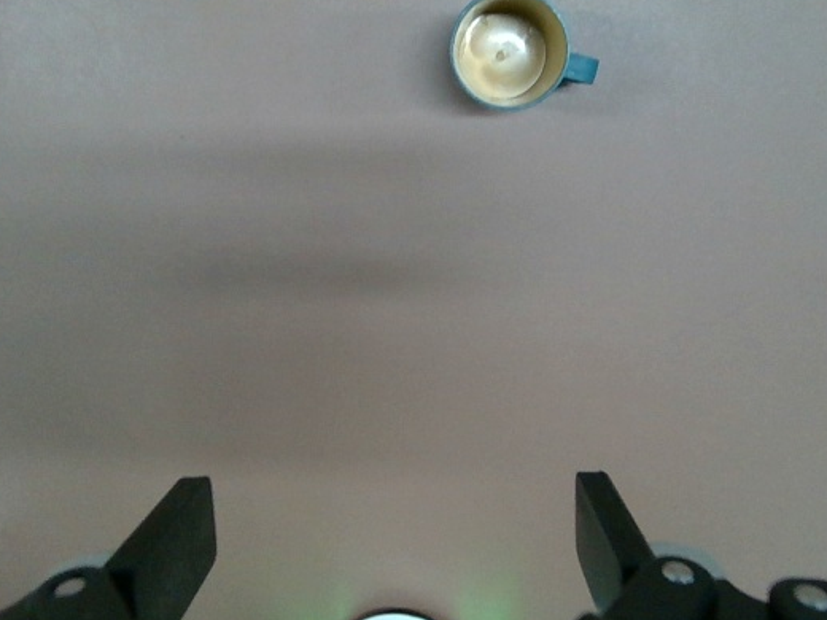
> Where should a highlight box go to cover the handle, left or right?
right
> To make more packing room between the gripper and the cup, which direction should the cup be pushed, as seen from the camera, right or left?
right
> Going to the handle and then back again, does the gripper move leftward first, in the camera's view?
no
